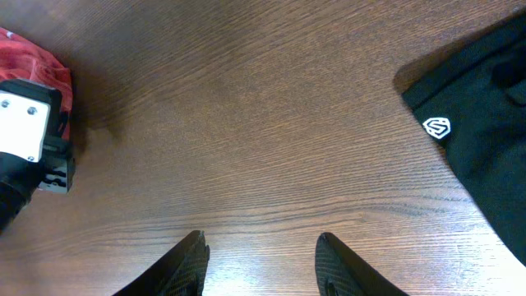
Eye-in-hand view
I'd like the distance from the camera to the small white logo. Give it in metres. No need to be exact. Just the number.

0.19

